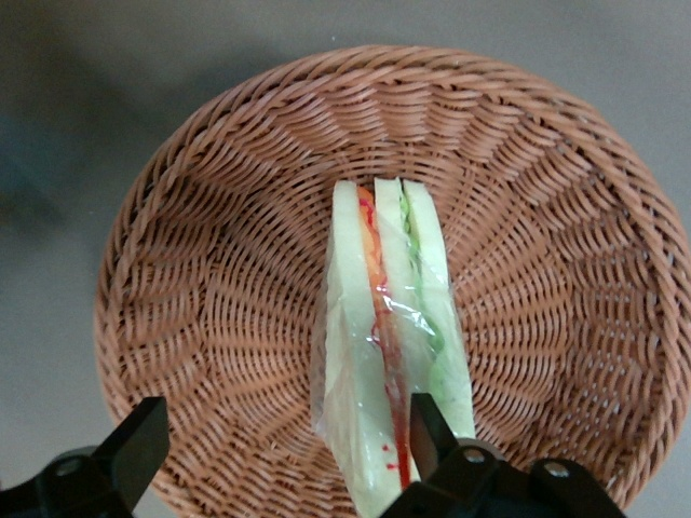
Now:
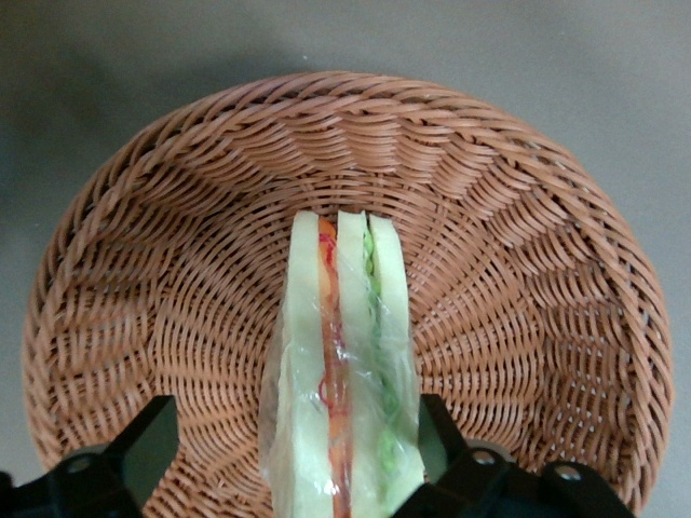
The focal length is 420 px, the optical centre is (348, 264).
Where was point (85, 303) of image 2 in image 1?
[147, 278]
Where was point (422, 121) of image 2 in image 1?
[452, 86]
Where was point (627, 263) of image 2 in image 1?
[651, 208]
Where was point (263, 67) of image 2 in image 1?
[295, 50]
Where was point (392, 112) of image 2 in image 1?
[424, 80]
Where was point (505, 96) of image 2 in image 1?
[524, 62]
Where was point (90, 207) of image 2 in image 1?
[150, 186]
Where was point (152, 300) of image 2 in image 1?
[202, 276]
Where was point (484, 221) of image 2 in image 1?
[510, 182]
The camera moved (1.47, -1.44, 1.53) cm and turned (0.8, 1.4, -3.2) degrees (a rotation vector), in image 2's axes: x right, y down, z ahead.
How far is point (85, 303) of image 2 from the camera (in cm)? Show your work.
Match in image 1: (147, 278)
Lens distortion: small
Corrected for the turn = (147, 278) rotated by (-0.8, -1.4, 3.2) degrees = (134, 272)
Shift in x = 134 - 85 = 49 px
Pixels from centre = 134 - 348 = -214 px
Depth = (focal length * move right - pixels from centre * move ahead) / shift = (420 * 1.47 - (-214) * 1.53) / 49 = (617.4 - (-327.42)) / 49 = 944.82 / 49 = 19.3 cm
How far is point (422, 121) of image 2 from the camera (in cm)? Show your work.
Match in image 1: (452, 86)
Lens distortion: small
Corrected for the turn = (452, 86) rotated by (-0.8, -1.4, 3.2) degrees = (450, 100)
Shift in x = 450 - 422 = 28 px
Pixels from centre = 450 - 348 = 102 px
Depth = (focal length * move right - pixels from centre * move ahead) / shift = (420 * 1.47 - 102 * 1.53) / 28 = (617.4 - 156.06) / 28 = 461.34 / 28 = 16.5 cm
